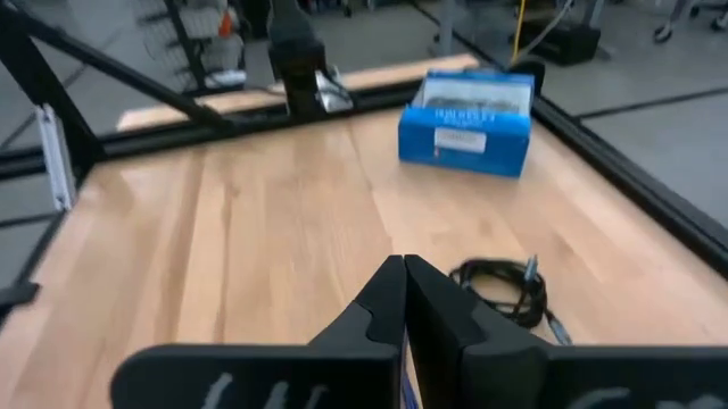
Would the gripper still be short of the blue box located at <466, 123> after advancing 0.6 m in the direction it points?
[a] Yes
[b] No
b
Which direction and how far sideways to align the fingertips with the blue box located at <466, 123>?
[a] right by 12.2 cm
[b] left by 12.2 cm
a
